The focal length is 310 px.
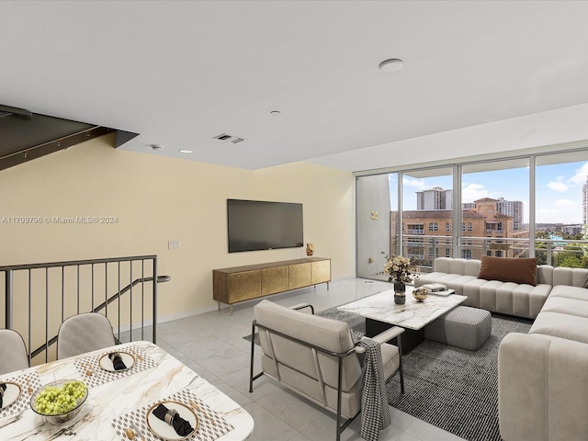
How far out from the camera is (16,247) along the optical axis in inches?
130

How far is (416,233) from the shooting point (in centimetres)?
688

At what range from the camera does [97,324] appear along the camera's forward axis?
7.21 feet

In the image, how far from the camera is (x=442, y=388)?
2.62 metres

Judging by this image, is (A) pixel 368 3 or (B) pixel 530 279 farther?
(B) pixel 530 279

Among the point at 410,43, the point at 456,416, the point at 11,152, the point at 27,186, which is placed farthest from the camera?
the point at 27,186

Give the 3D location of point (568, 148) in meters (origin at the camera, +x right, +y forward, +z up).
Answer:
(4.44, 5.05, 1.17)

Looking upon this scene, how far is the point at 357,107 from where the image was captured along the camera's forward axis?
2.63 metres

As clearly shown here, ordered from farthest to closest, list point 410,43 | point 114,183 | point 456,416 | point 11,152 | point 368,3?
point 114,183 > point 11,152 > point 456,416 > point 410,43 > point 368,3

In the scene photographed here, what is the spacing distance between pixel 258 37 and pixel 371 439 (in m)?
2.44

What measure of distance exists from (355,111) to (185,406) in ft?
8.00

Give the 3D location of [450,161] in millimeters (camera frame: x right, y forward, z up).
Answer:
(3115, 6203, 1178)

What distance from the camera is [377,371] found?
1998mm

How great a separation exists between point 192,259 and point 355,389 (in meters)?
3.35

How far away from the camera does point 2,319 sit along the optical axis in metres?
3.20

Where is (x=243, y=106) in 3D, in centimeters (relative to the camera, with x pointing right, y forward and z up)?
(-41, 255, 93)

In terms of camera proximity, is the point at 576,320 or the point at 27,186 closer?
the point at 576,320

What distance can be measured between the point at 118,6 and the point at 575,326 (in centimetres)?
384

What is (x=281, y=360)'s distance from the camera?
7.72 ft

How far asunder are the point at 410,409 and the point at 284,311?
1.21 meters

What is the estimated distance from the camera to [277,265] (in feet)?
17.9

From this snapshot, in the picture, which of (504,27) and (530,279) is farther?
(530,279)

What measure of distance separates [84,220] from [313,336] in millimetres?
3239
